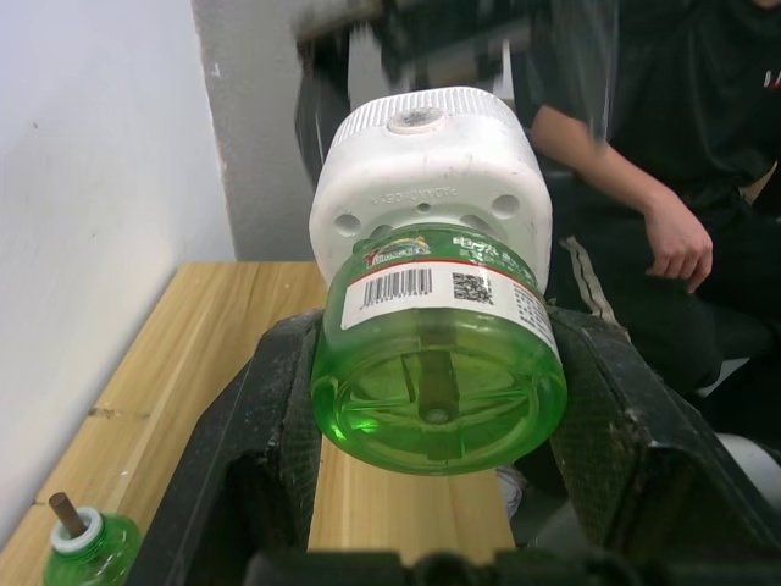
### Should a rope on the small white cap at (64,543) be pulled rightwards to centre it in the frame? Answer in JSON.
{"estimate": "yes"}

### For a time-of-flight sensor at the lens, would the green bottle at (437,377) or the small white cap at (64,543) return its echo earlier? Answer the green bottle at (437,377) or the small white cap at (64,543). Answer in JSON.
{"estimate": "the green bottle"}

### If we cropped this photo down to only its left half, would the small white cap at (64,543) still be in it? Answer in JSON.
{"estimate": "yes"}

### If the two were slid sideways, each keeping its distance from the camera, until they overlapped in the picture, which of the green bottle at (437,377) or the small white cap at (64,543) would be on top? Answer in JSON.
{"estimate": "the green bottle"}

